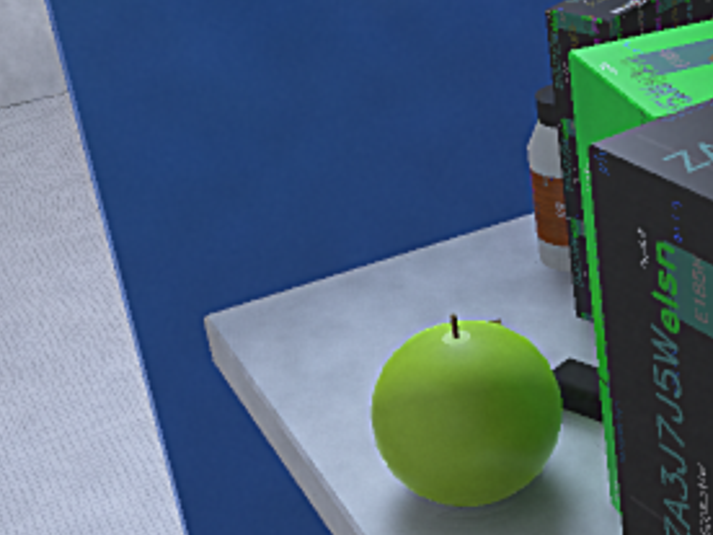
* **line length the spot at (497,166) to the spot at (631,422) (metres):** 0.649
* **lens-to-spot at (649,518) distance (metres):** 0.447
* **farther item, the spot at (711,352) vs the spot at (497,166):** spot at (497,166)
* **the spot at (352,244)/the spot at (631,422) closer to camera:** spot at (631,422)
